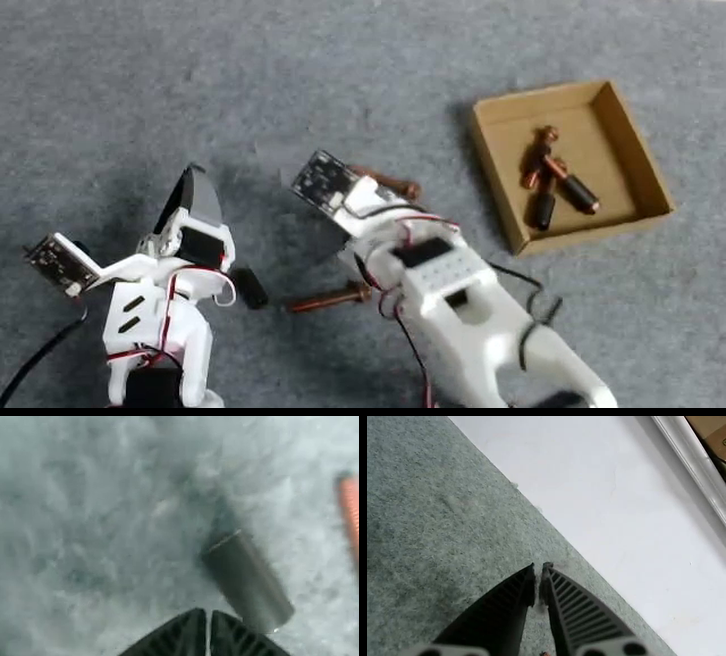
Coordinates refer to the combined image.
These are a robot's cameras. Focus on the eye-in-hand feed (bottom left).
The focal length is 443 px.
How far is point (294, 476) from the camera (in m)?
0.163
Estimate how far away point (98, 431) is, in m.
0.144
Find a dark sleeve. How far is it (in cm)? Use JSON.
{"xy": [248, 581], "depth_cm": 14.4}
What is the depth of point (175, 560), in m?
0.148
